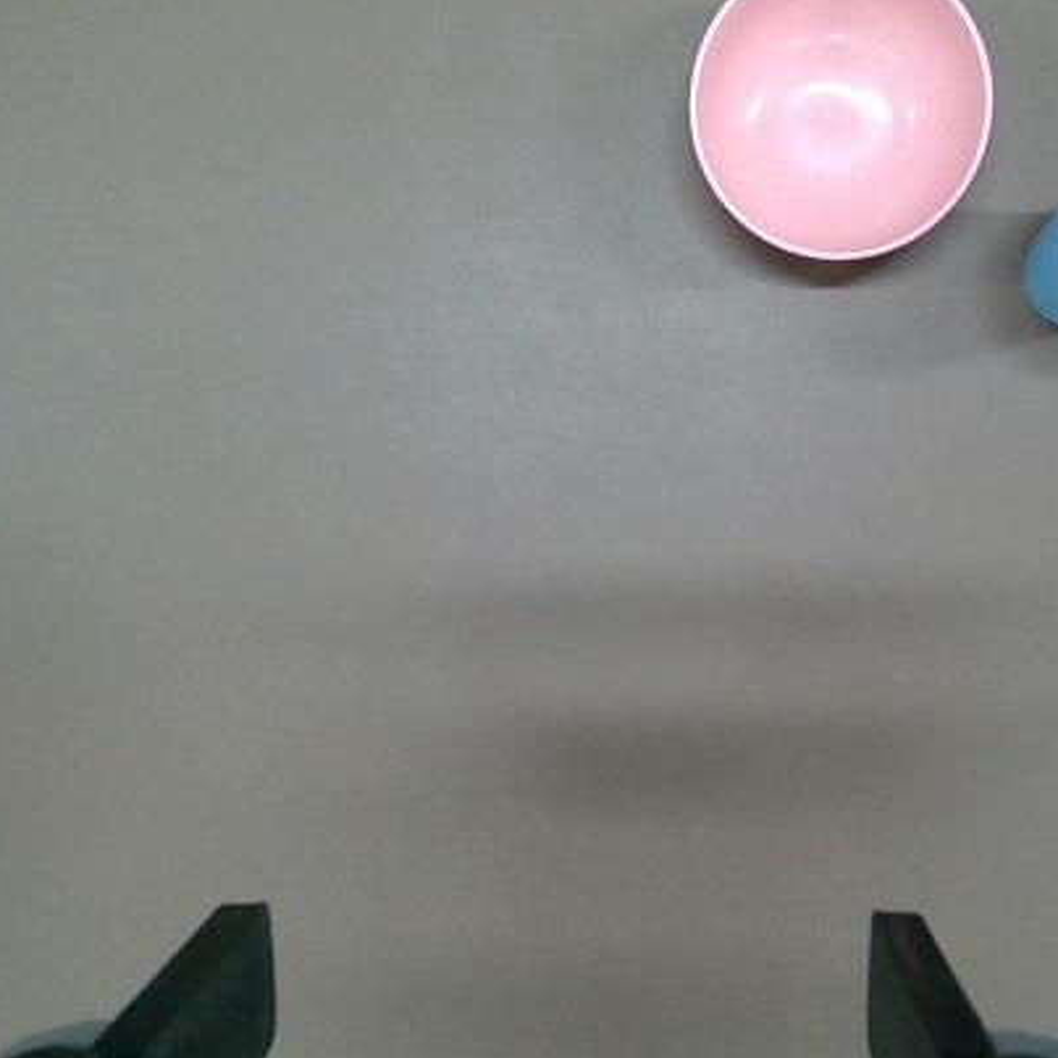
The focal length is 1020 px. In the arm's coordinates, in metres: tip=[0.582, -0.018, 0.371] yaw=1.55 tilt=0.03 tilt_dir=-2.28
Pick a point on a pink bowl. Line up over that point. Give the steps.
Pink bowl: at (841, 72)
Spot straight below the gripper: (635, 607)
Gap right in the image ≈ 0.103 m
Gap up in the image ≈ 0.261 m
Image right, in the arm's axes = (cos(yaw), sin(yaw)) = (cos(1.55), sin(1.55)) = (0.021, 1.000)
Image up, in the arm's axes = (-sin(yaw), cos(yaw)) = (-1.000, 0.021)
Move = gap right · image right + gap up · image up = 0.103 · (0.021, 1.000) + 0.261 · (-1.000, 0.021) = (-0.259, 0.108) m
Goal = tip + move = (0.582, -0.018) + (-0.259, 0.108) = (0.323, 0.090) m
Distance to move = √((-0.259)² + 0.108²) = 0.281 m
Lined up before moving (within 0.02 m)? 0.281 ≥ 0.02, so no
